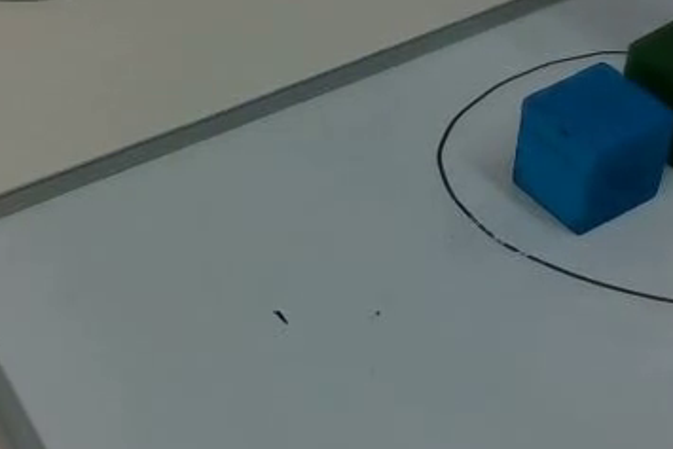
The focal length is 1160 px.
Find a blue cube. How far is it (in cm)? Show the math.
Pixel: (596, 135)
Edge pixels: (526, 98), (653, 194)
Size in pixels = √((653 - 526)² + (194 - 98)²) = 159 px
Physical size ≈ 7.8 cm
Distance = focal length · physical size / size in pixels = 1160 · 7.8 / 159 = 56.9 cm
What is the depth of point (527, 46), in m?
0.654
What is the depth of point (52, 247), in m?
0.565
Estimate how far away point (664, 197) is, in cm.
56.6
